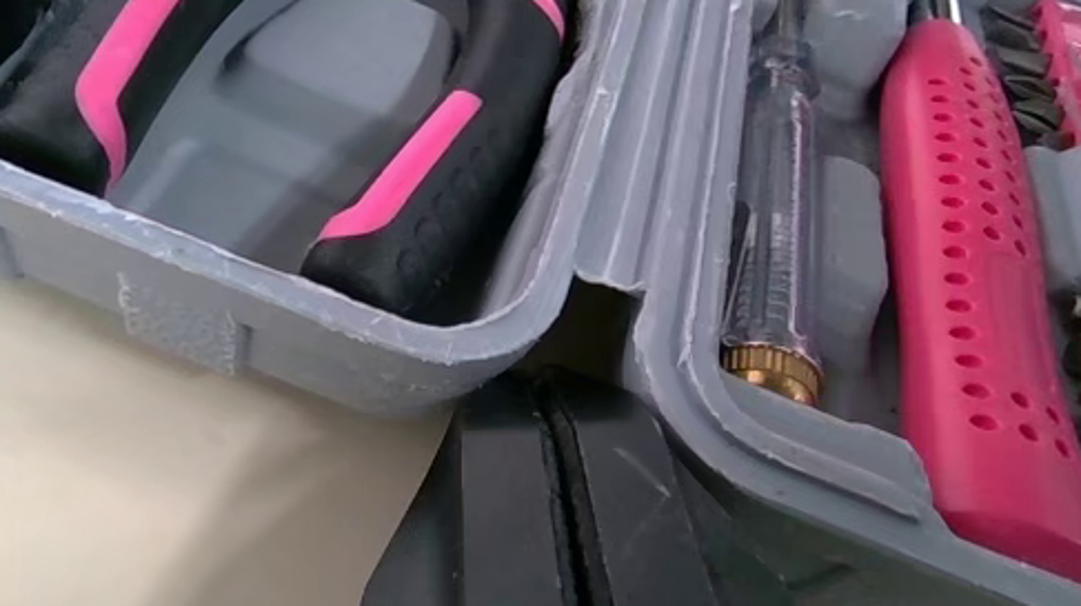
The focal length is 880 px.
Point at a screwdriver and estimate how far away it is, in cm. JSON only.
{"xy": [988, 427], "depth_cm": 9.3}
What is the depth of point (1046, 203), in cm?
12.7
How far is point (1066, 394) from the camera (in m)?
0.111
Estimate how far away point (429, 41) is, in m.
0.119
